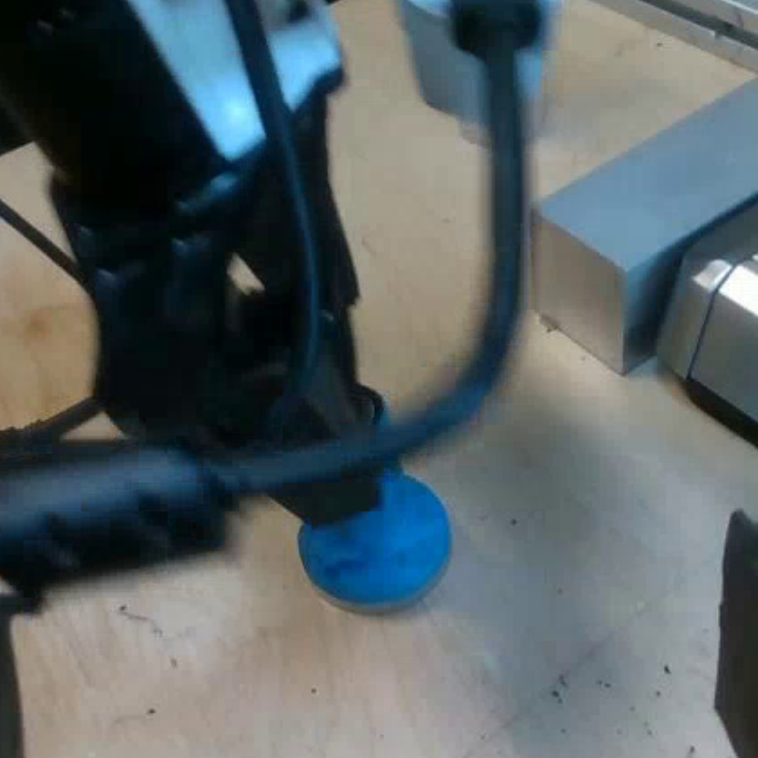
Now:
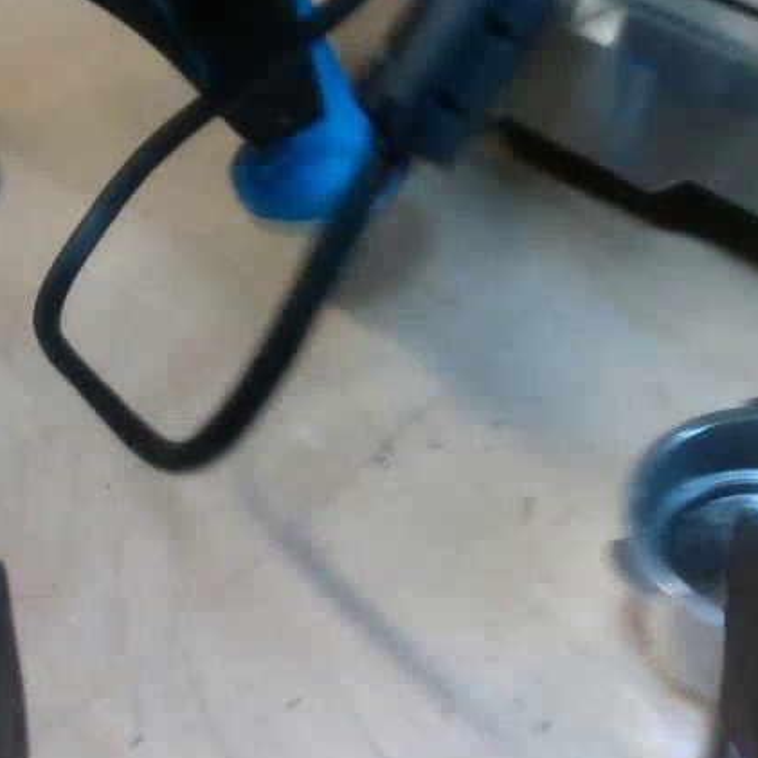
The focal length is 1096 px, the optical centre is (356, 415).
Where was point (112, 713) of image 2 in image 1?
out of view
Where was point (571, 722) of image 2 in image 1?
out of view
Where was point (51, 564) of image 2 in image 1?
out of view
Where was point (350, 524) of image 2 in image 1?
[527, 754]
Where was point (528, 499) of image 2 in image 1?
[693, 749]
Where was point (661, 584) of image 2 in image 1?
out of view
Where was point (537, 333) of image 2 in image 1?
[705, 583]
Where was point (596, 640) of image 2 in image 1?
out of view
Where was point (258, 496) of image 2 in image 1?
[445, 715]
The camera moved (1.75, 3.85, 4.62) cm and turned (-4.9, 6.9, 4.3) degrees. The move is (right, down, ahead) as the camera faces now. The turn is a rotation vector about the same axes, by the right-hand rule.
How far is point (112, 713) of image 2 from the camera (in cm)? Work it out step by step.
Same point in image 1: out of view, so can't triangulate
Depth ≈ 25.0 cm
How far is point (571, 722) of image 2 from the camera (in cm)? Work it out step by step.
Same point in image 1: out of view, so can't triangulate
Depth ≈ 23.6 cm
